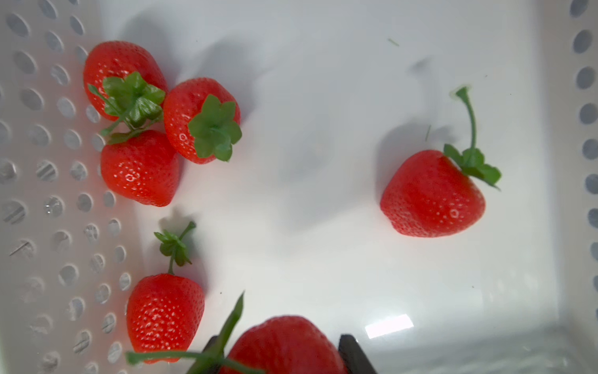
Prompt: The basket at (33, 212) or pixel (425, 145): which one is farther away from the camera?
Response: Pixel (425, 145), I'd say.

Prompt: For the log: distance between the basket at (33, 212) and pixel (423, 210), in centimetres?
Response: ~16.7 cm

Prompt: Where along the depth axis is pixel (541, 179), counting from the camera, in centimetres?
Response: The depth is 15.0 cm.

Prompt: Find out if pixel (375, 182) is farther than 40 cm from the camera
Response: No

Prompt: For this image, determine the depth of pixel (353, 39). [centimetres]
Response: Somewhere near 15.3 cm.

